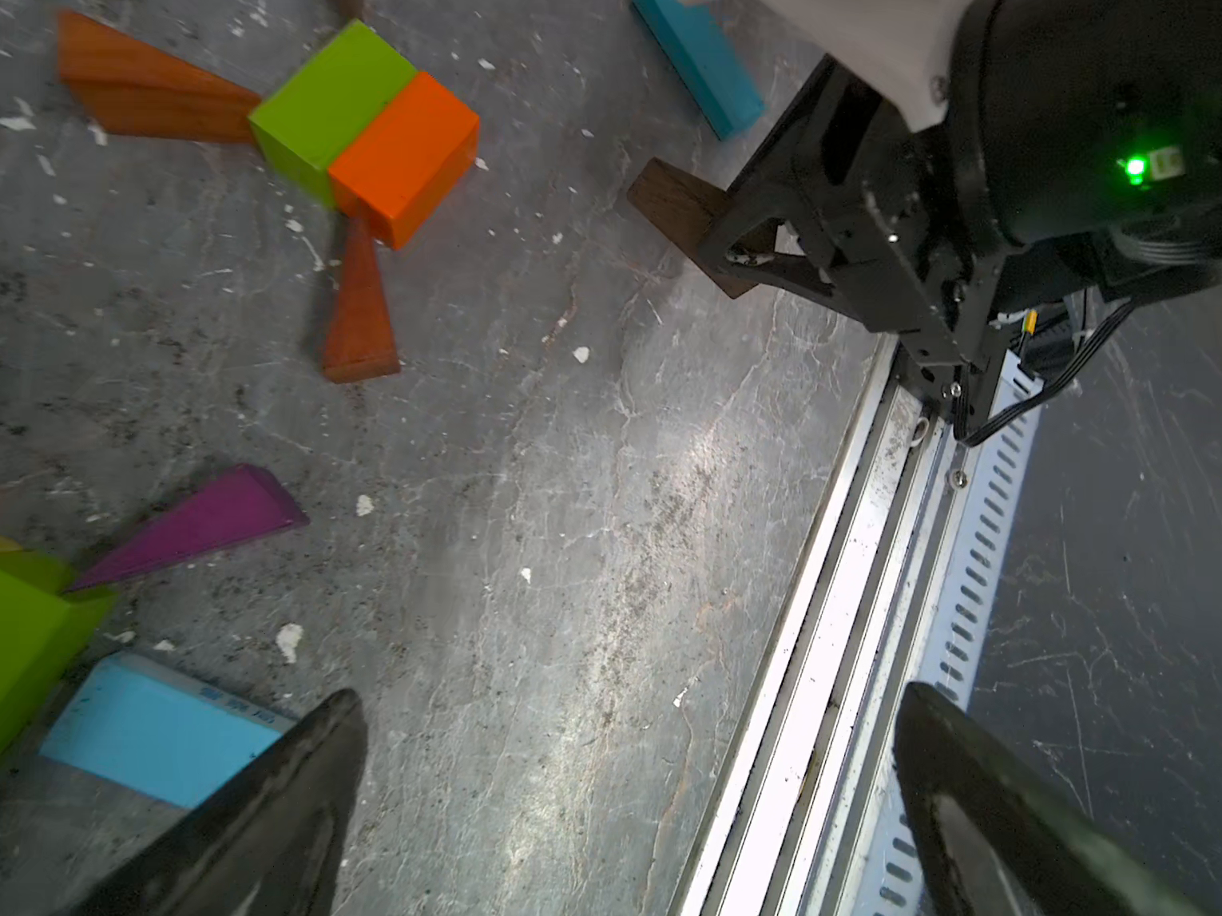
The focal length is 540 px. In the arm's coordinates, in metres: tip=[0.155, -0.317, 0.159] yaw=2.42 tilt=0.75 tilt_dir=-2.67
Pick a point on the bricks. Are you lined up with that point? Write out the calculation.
Bricks: at (355, 120)
Spot straight below the gripper: (519, 622)
Offset right in the picture ≈ -0.076 m
Offset up in the picture ≈ 0.181 m
Picture right, in the arm's axes = (cos(yaw), sin(yaw)) = (cos(2.42), sin(2.42)) = (-0.751, 0.661)
Picture up, in the arm's axes = (-sin(yaw), cos(yaw)) = (-0.661, -0.751)
Move = offset right * picture right + offset up * picture up = -0.076 * (-0.751, 0.661) + 0.181 * (-0.661, -0.751) = (-0.063, -0.186) m
Goal = tip + move = (0.155, -0.317) + (-0.063, -0.186) = (0.092, -0.503) m
Distance to move = sqrt((-0.063)^2 + (-0.186)^2) = 0.196 m
Lined up (within 0.02 m)? 0.196 >= 0.02, so no
